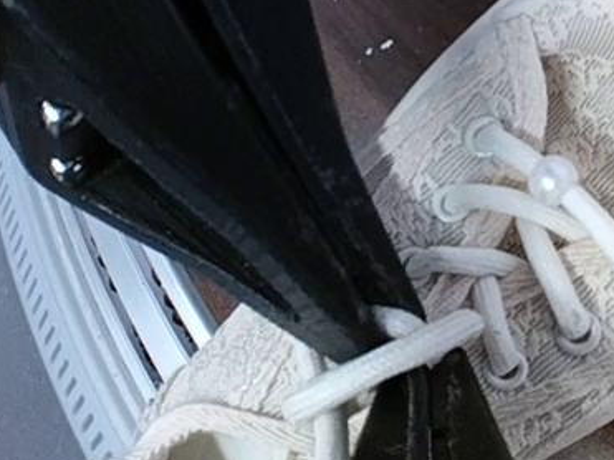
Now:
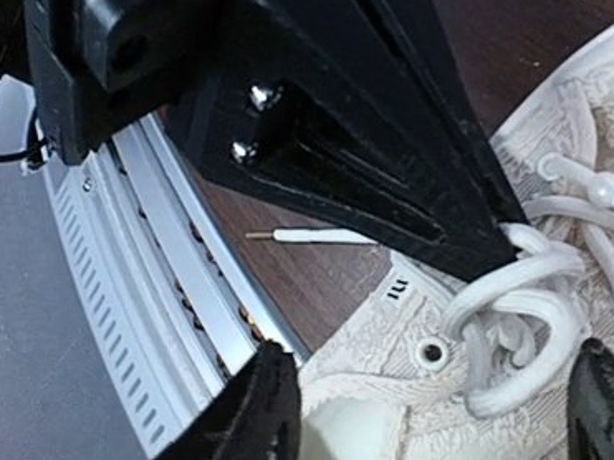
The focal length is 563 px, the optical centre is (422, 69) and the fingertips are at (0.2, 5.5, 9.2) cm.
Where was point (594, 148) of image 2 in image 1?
[544, 115]
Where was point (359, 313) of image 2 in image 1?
[236, 317]
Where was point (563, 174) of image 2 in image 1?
[498, 153]
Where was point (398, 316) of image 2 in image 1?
[278, 336]
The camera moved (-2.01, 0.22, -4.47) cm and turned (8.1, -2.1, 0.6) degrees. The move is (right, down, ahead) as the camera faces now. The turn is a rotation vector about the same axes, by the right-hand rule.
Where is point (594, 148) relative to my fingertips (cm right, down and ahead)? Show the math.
Match in image 1: (544, 115)
Lens distortion: small
Without the rotation = (544, 115) rotated by (-8.1, 2.1, -0.6) degrees = (570, 196)
Parallax in y = 196 − 148 = 48 px
Pixels from centre = 196 − 69 = 127 px
Depth = (focal length × move down − pixels from centre × move ahead) / parallax = (563 × 0.22 − 127 × (-4.47)) / 48 = (123.86 − (-567.69)) / 48 = 691.55 / 48 = 14.4 cm
Right of the camera ≈ 4.6 cm
Down from the camera ≈ 2.1 cm
From the fingertips = (right, down, depth) − fingertips = (4.6, 2.1, 14.4) − (0.2, 5.5, 9.2) = (4.4, -3.4, 5.2) cm
Is that point where the fingertips would close? no
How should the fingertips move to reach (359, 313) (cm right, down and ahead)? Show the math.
Match in image 1: (236, 317)
Lens distortion: too large to triangulate
Estimated depth ≈ 15.2 cm
Right of the camera ≈ -1.8 cm
Down from the camera ≈ 7.1 cm
From the fingertips = (right, down, depth) − fingertips = (-1.8, 7.1, 15.2) − (0.2, 5.5, 9.2) = (-2.0, 1.6, 6.0) cm
Is that point where the fingertips would close? no
